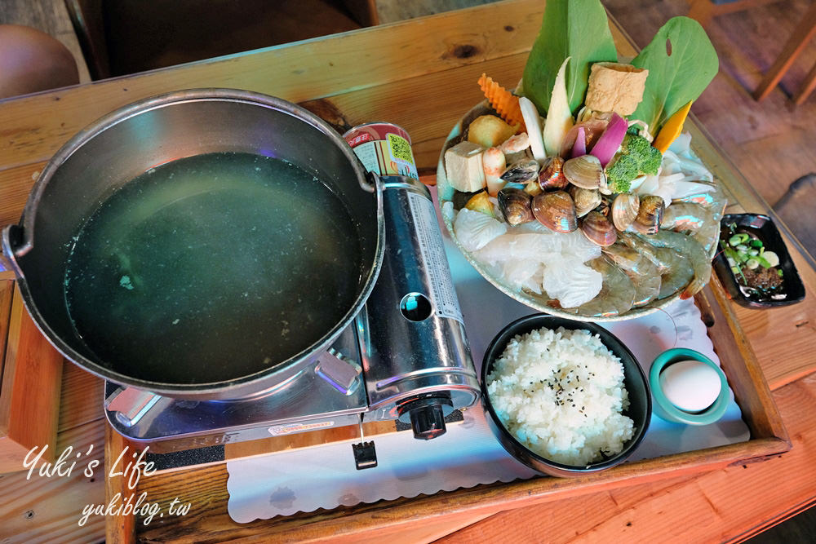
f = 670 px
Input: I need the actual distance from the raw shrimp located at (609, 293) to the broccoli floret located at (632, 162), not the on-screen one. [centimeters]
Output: Around 9.9 centimeters.
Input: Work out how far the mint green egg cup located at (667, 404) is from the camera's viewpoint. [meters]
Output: Around 0.515 meters.
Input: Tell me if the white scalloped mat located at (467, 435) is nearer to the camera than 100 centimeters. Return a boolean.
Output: True
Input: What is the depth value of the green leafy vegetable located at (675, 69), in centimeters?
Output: Around 52.2 centimeters.
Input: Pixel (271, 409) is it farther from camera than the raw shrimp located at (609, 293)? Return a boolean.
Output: False
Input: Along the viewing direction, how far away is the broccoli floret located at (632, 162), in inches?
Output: Around 19.2 inches.
